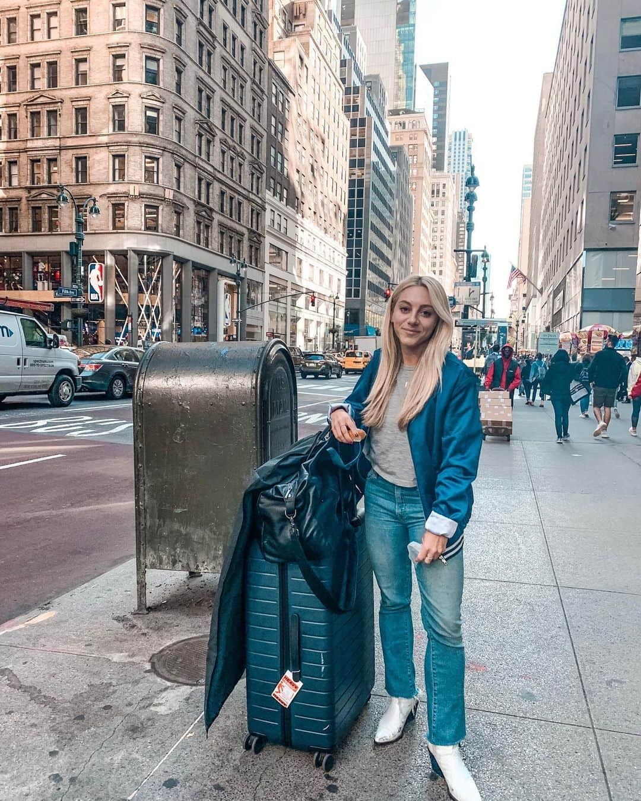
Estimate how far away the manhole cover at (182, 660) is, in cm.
332.8
